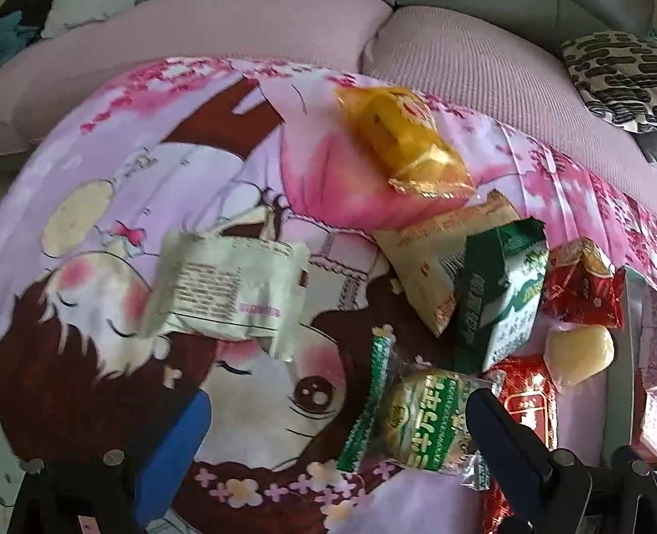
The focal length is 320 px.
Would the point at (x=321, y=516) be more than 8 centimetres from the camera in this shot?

yes

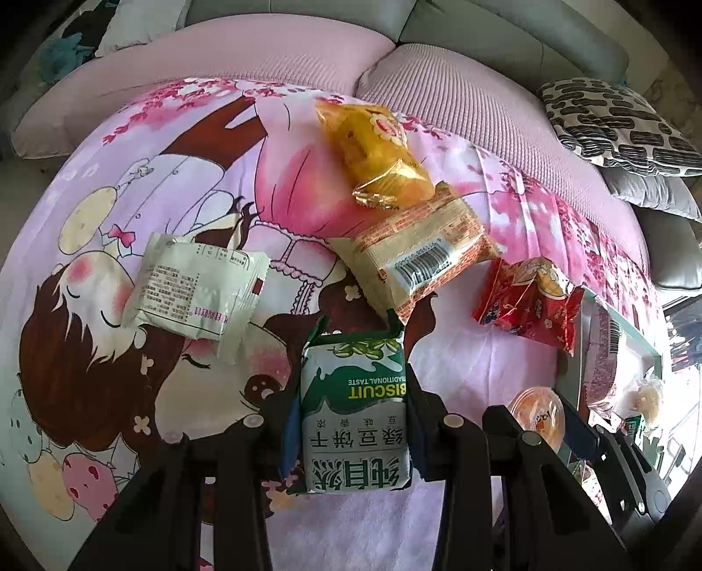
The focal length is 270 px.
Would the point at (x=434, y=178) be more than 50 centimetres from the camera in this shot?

no

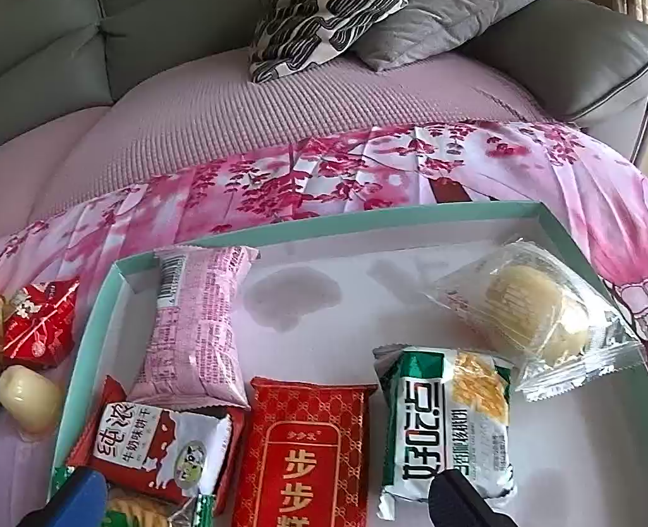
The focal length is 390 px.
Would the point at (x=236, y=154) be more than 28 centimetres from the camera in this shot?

yes

